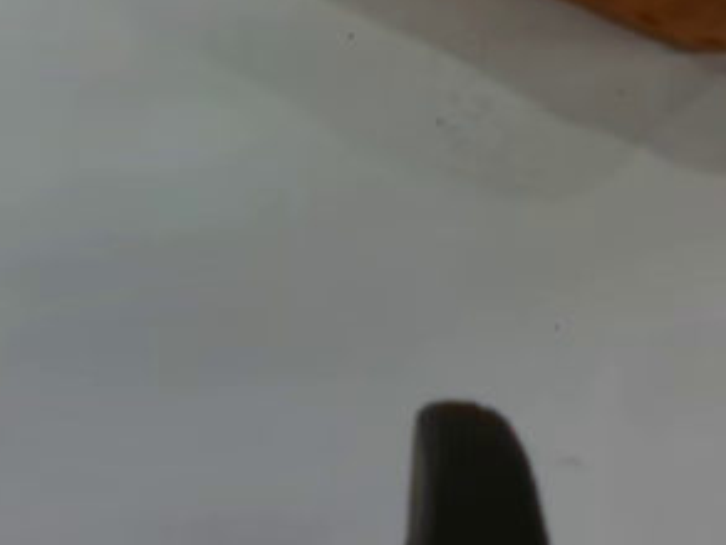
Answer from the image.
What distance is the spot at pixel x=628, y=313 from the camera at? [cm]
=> 47.1
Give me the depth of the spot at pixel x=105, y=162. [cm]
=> 48.0
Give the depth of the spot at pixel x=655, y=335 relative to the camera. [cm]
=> 46.9
